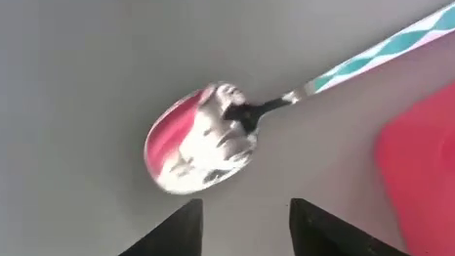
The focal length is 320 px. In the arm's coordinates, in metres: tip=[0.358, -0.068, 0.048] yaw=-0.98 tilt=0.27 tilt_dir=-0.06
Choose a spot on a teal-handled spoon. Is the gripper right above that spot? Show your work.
Teal-handled spoon: at (205, 148)
Where the gripper would land: (227, 181)
Offset right in the picture ≈ -0.013 m
Offset up in the picture ≈ 0.020 m
Picture right, in the arm's axes = (cos(yaw), sin(yaw)) = (cos(-0.98), sin(-0.98)) = (0.557, -0.830)
Picture up, in the arm's axes = (-sin(yaw), cos(yaw)) = (0.830, 0.557)
Move = offset right × picture right + offset up × picture up = -0.013 × (0.557, -0.830) + 0.020 × (0.830, 0.557) = (0.009, 0.022) m
Target = tip + move = (0.358, -0.068) + (0.009, 0.022) = (0.367, -0.046) m
Length of the move = √(0.009² + 0.022²) = 0.024 m
Lined up (within 0.02 m)? 0.024 ≥ 0.02, so no
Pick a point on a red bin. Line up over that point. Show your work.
Red bin: at (450, 183)
Where the gripper would land: (227, 181)
Offset right in the picture ≈ 0.087 m
Offset up in the picture ≈ 0.006 m
Picture right, in the arm's axes = (cos(yaw), sin(yaw)) = (cos(-0.98), sin(-0.98)) = (0.557, -0.830)
Picture up, in the arm's axes = (-sin(yaw), cos(yaw)) = (0.830, 0.557)
Move = offset right × picture right + offset up × picture up = 0.087 × (0.557, -0.830) + 0.006 × (0.830, 0.557) = (0.053, -0.069) m
Target = tip + move = (0.358, -0.068) + (0.053, -0.069) = (0.411, -0.137) m
Length of the move = √(0.053² + (-0.069)²) = 0.087 m
Already lined up (within 0.02 m)? 0.087 ≥ 0.02, so no
